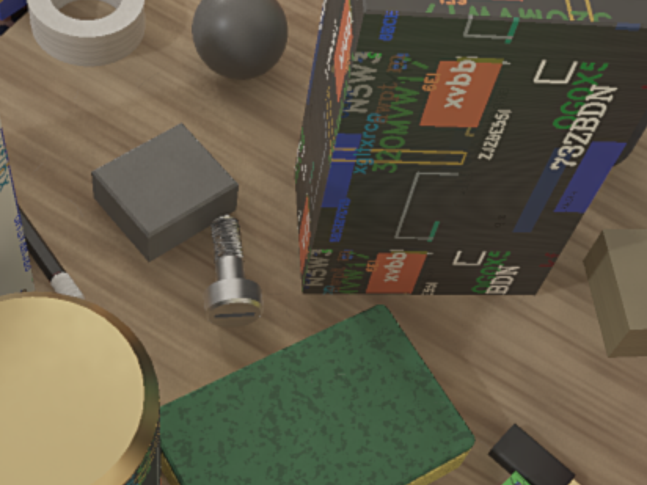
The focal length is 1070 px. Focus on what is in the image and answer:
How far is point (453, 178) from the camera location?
0.376 m

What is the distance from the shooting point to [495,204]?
0.392 m

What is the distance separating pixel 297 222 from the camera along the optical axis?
0.457 metres

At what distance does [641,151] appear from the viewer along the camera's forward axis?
505 millimetres

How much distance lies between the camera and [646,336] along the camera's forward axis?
16.86 inches

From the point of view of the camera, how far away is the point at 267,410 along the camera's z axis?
383 mm

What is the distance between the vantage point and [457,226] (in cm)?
40.3

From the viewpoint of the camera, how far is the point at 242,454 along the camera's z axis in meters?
0.373

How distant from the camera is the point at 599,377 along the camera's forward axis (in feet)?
1.432
